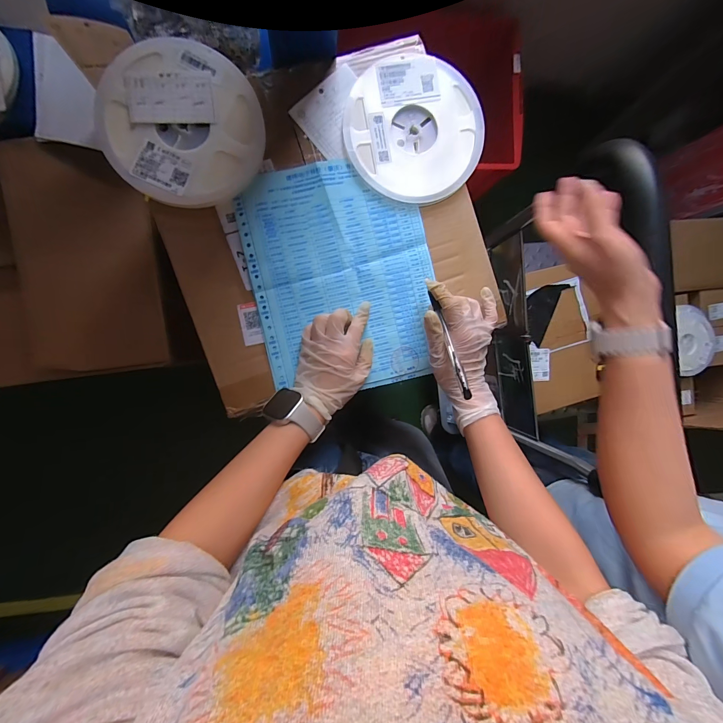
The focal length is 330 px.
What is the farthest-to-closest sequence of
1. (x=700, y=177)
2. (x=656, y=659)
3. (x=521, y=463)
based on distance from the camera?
(x=700, y=177), (x=521, y=463), (x=656, y=659)

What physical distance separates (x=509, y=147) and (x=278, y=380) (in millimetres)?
1070

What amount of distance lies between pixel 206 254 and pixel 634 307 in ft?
1.448

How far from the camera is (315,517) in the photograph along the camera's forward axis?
0.241 metres

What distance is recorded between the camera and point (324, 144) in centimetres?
41.4

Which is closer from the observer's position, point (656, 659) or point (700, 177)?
point (656, 659)

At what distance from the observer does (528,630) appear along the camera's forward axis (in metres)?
0.172

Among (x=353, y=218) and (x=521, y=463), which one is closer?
(x=521, y=463)

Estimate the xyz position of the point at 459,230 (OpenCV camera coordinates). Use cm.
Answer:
(13.1, -17.4, 43.9)

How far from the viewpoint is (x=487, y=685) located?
0.497 feet

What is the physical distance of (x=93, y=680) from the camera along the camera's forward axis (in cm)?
16.3

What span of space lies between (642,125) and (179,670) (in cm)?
191.7

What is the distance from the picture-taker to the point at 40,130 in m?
0.523

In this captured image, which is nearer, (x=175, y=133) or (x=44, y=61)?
(x=175, y=133)

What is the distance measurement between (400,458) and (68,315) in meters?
0.592

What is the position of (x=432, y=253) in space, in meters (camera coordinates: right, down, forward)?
(0.096, -0.146, 0.444)

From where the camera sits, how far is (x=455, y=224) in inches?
17.27

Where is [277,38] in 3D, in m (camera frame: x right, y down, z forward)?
(-0.099, -0.381, 0.389)

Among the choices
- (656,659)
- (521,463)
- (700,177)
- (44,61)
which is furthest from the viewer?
(700,177)

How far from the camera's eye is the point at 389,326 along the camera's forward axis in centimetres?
42.2

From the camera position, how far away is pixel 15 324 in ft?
1.732

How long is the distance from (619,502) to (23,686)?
42.4 cm

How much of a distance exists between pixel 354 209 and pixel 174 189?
207 mm
